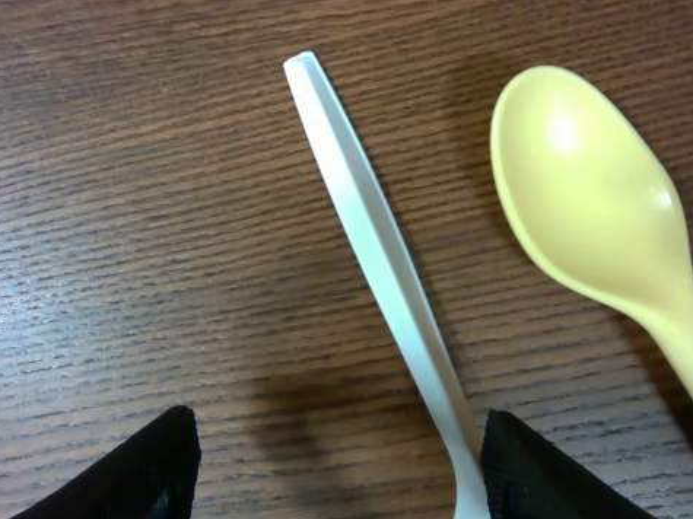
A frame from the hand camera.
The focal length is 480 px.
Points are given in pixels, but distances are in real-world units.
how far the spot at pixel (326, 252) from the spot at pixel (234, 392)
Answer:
Somewhere around 3.9 cm.
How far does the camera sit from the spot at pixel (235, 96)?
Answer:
The spot at pixel (235, 96) sits about 11.1 cm away.
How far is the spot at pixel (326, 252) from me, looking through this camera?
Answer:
Roughly 11.0 cm.
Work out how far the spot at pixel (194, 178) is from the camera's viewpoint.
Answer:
Somewhere near 11.2 cm.
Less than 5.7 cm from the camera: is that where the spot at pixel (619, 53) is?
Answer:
No
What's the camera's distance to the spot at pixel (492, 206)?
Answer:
Somewhere near 10.8 cm.
